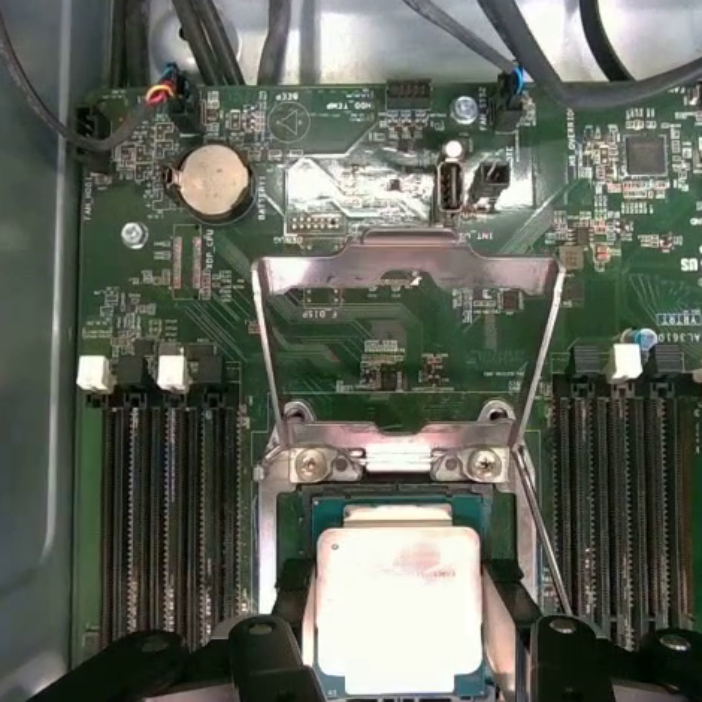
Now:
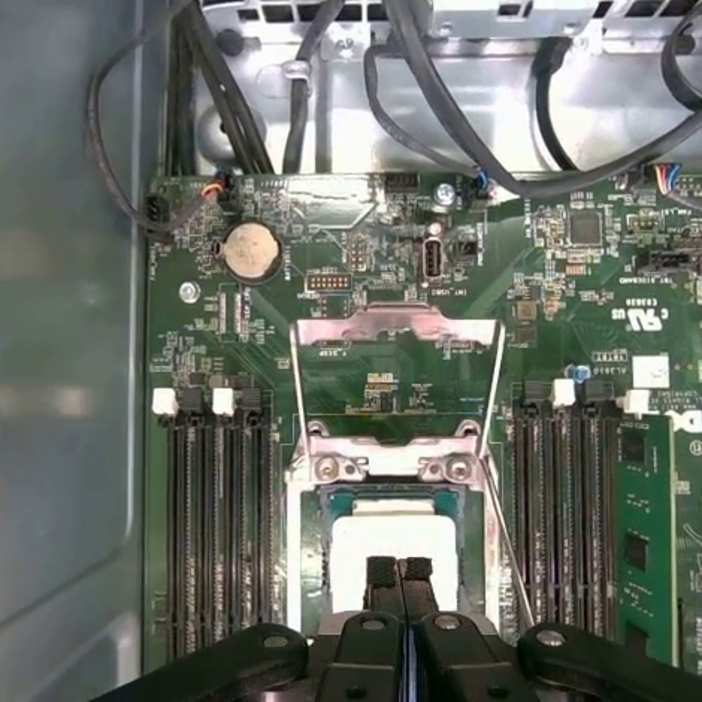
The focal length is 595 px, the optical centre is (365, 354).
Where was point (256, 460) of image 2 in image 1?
[218, 452]
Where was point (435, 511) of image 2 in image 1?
[452, 520]
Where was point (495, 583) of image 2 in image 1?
hidden
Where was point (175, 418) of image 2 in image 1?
[109, 396]
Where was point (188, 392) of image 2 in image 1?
[127, 360]
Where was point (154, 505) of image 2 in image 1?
[86, 511]
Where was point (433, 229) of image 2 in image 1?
[451, 149]
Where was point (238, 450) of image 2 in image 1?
[194, 439]
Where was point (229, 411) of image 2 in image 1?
[179, 385]
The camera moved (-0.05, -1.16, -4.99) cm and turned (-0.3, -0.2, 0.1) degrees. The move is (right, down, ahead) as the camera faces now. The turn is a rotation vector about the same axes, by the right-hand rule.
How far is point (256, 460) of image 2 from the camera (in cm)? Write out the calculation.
Match in image 1: (218, 452)
Lens distortion: small
Without the rotation = (218, 452) rotated by (0.3, 0.2, -0.1) degrees = (220, 449)
Parallax in x = 220 - 256 = -36 px
Pixels from centre = 220 - 365 = -145 px
Depth = (focal length * move right - pixels from centre * move ahead) / parallax = (595 * (-0.05) - (-145) * (-4.99)) / (-36) = (-29.75 - 723.55) / (-36) = -753.3 / (-36) = 20.9 cm
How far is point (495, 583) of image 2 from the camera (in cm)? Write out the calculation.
Match in image 1: hidden, so can't triangulate
Estimated depth: about 20.9 cm
